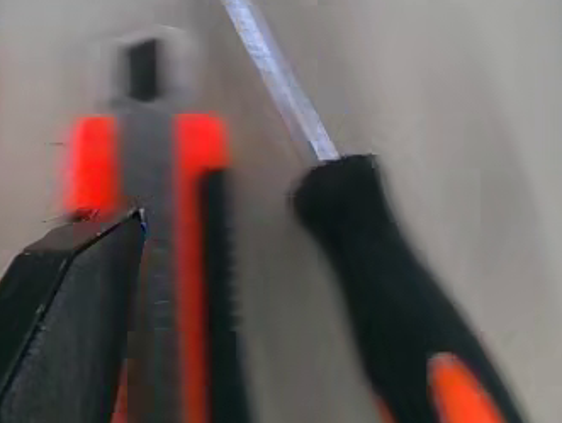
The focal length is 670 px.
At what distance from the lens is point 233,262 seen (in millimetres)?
136

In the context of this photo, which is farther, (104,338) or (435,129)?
(435,129)

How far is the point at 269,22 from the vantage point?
14.7 centimetres

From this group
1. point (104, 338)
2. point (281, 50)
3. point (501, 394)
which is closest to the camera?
point (104, 338)

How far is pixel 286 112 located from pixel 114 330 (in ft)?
0.22

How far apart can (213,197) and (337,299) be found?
0.03 m

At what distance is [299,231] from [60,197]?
0.05m

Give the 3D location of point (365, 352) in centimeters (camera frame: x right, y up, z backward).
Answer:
(1.6, -2.7, -12.9)

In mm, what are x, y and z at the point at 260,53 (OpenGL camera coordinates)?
(-4, 34, -146)

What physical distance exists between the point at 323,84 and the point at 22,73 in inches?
2.46

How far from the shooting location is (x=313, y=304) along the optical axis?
5.37 inches

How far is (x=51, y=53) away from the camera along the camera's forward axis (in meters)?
0.14

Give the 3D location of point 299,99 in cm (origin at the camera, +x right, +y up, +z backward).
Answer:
(0.4, 2.4, -14.5)

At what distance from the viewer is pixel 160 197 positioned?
0.13 meters

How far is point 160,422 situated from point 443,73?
0.10 metres

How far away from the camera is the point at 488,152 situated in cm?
14.7

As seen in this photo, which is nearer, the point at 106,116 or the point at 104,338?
the point at 104,338

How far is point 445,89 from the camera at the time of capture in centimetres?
14.9

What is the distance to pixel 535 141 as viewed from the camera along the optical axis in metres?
0.15

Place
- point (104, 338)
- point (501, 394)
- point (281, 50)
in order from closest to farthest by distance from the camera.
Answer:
point (104, 338)
point (501, 394)
point (281, 50)

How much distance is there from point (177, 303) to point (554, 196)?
0.09m

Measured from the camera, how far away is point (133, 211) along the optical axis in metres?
0.10
